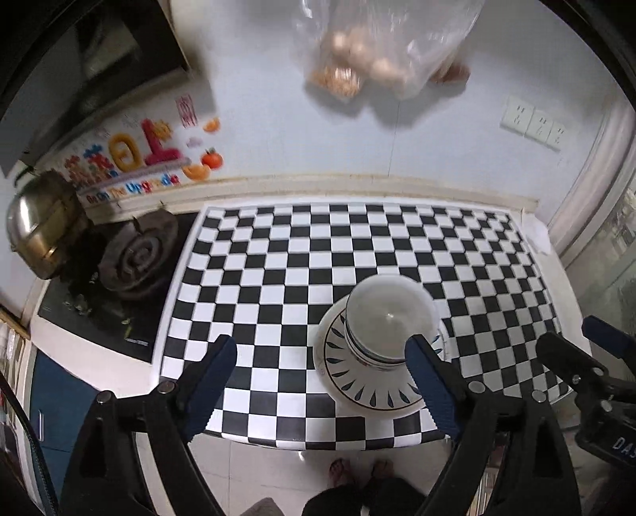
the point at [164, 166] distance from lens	58 centimetres
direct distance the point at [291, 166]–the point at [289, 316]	40 centimetres
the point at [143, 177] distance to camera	60 centimetres
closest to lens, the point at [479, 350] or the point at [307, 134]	the point at [479, 350]
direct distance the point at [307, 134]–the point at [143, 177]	56 centimetres
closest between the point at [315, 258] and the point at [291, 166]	the point at [315, 258]
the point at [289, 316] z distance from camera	44 centimetres
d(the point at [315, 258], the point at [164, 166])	55 centimetres
